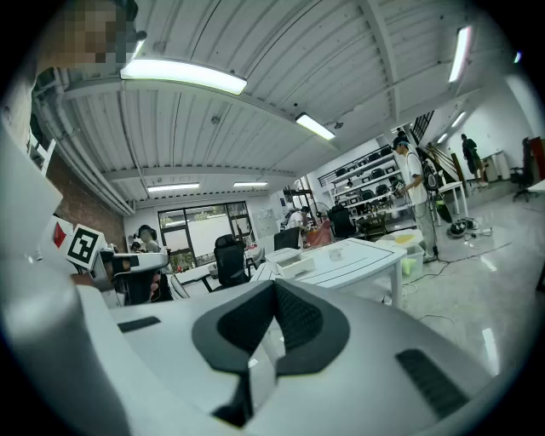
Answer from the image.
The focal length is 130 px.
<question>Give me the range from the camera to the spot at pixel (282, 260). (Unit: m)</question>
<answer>0.74 m.</answer>
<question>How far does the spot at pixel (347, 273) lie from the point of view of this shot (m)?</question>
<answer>0.47 m.</answer>
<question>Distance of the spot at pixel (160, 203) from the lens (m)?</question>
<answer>3.48 m.</answer>
